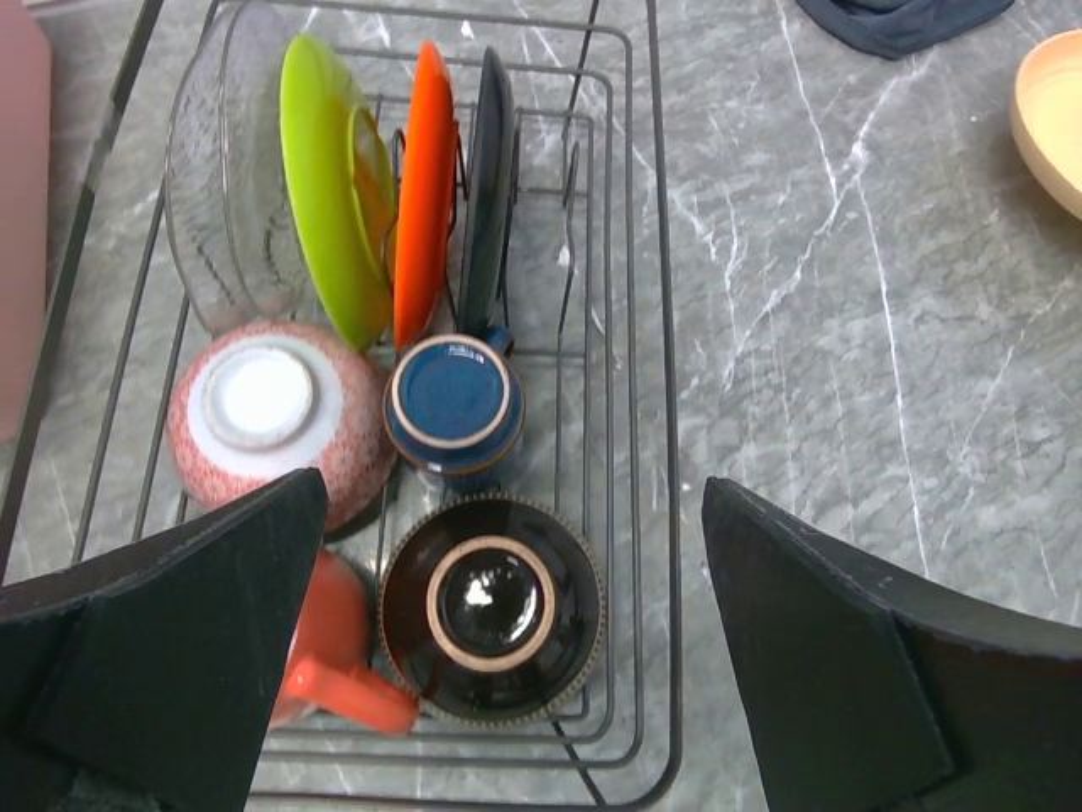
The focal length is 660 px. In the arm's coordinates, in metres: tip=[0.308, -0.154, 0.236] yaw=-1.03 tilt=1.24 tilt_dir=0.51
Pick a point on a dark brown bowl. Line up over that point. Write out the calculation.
Dark brown bowl: at (491, 630)
Spot straight below the gripper: (493, 566)
Gap right in the image ≈ 0.000 m
Gap up in the image ≈ -0.026 m
Image right, in the arm's axes = (cos(yaw), sin(yaw)) = (cos(-1.03), sin(-1.03)) = (0.515, -0.857)
Image up, in the arm's axes = (-sin(yaw), cos(yaw)) = (0.857, 0.515)
Move = gap right · image right + gap up · image up = 0.000 · (0.515, -0.857) + (-0.026) · (0.857, 0.515) = (-0.022, -0.013) m
Target = tip + move = (0.308, -0.154) + (-0.022, -0.013) = (0.286, -0.167) m
Distance to move = √((-0.022)² + (-0.013)²) = 0.026 m
Already lined up (within 0.02 m)? 0.026 ≥ 0.02, so no
